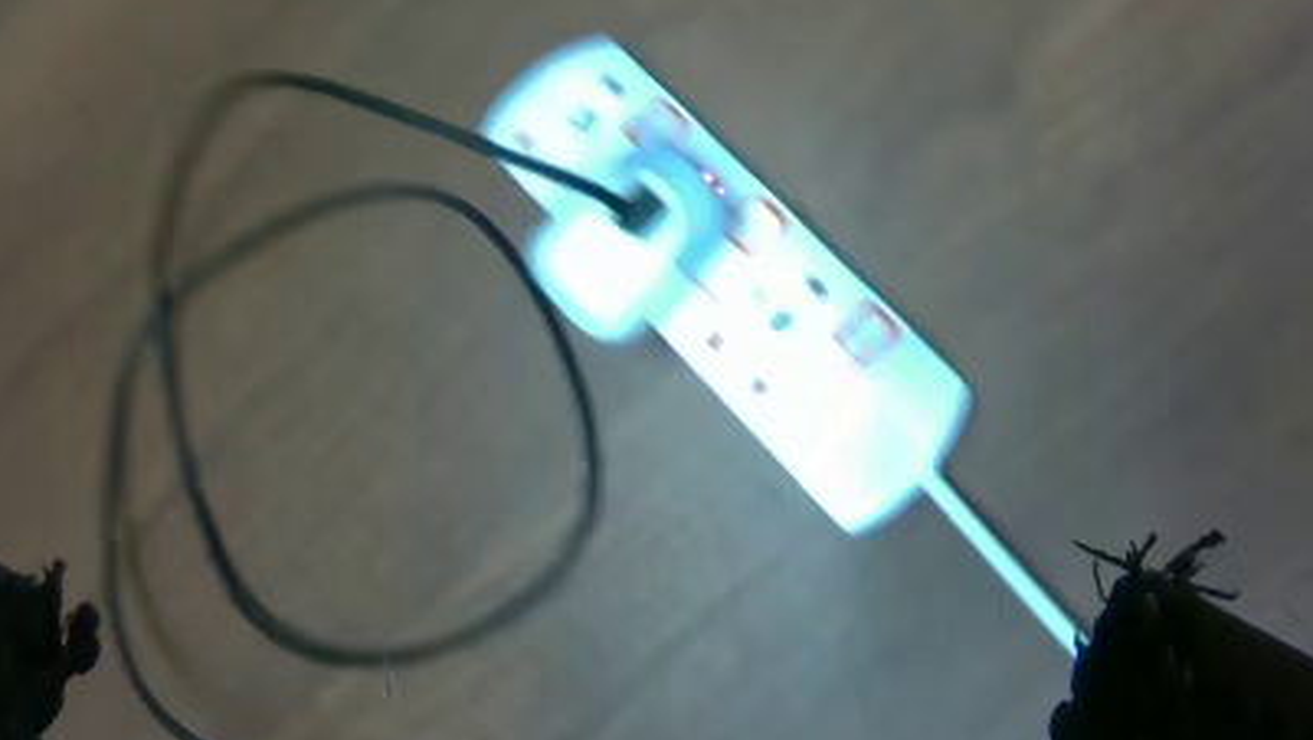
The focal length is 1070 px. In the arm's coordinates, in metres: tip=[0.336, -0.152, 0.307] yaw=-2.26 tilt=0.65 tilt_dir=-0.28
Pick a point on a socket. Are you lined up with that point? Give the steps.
Socket: pixel (764, 306)
Going straight down, the gripper lands at: (827, 460)
Error right in the picture ≈ -0.020 m
Error up in the picture ≈ 0.053 m
Picture right, in the arm's axes = (cos(yaw), sin(yaw)) = (cos(-2.26), sin(-2.26)) = (-0.636, -0.772)
Picture up, in the arm's axes = (-sin(yaw), cos(yaw)) = (0.772, -0.636)
Move = error right × picture right + error up × picture up = -0.020 × (-0.636, -0.772) + 0.053 × (0.772, -0.636) = (0.054, -0.018) m
Target = tip + move = (0.336, -0.152) + (0.054, -0.018) = (0.390, -0.170) m
Distance to move = √(0.054² + (-0.018)²) = 0.057 m
Lined up (within 0.02 m)? 0.057 ≥ 0.02, so no
